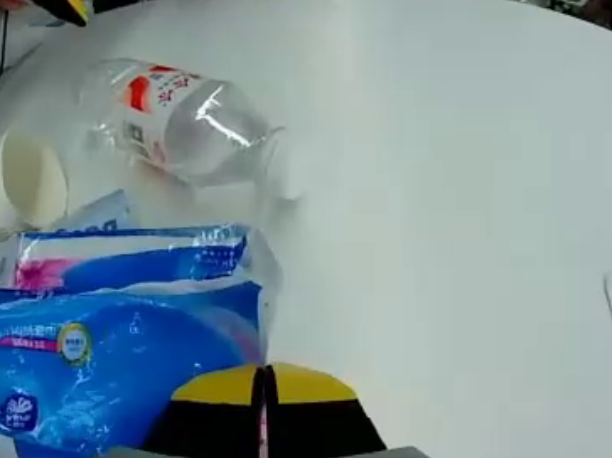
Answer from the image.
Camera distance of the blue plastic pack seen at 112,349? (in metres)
I'd estimate 0.114 m.
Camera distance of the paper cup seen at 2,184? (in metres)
I'd estimate 0.135 m.
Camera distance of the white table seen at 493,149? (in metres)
I'd estimate 0.218 m.
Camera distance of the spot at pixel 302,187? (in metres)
I'd estimate 0.201 m.
